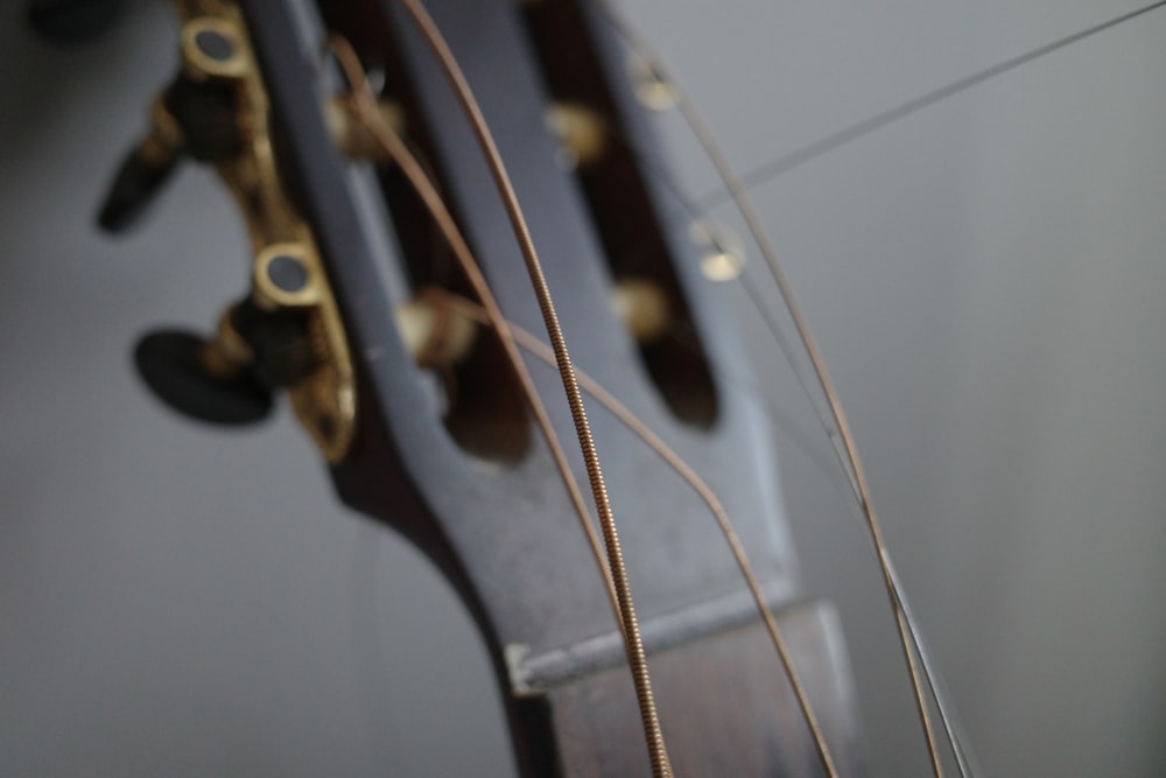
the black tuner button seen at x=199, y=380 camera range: 25.4 centimetres
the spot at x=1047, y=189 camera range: 27.9 centimetres
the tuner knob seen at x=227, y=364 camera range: 25.2 centimetres
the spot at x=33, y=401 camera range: 31.5 centimetres
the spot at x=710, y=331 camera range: 29.3 centimetres
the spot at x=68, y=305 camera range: 32.1 centimetres
